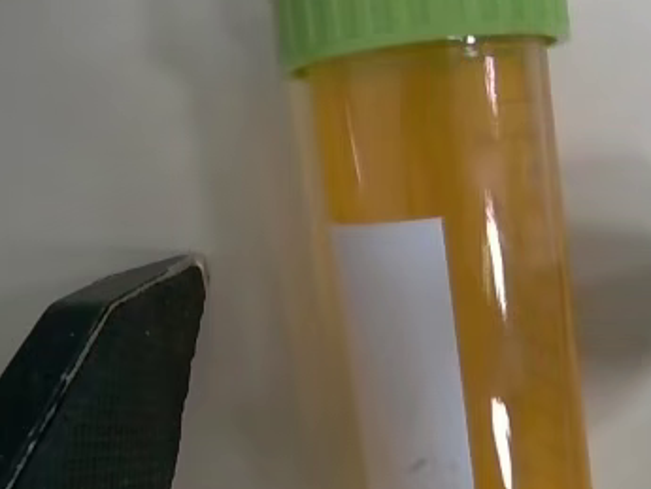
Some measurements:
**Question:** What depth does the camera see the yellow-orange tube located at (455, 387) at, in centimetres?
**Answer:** Roughly 8.1 centimetres.

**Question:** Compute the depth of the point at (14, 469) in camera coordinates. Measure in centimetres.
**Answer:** Roughly 6.1 centimetres.

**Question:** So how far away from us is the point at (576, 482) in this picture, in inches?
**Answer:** Roughly 3.4 inches.

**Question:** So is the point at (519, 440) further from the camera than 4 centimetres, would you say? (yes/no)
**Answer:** Yes.

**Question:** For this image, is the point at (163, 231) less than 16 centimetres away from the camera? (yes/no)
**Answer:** Yes.

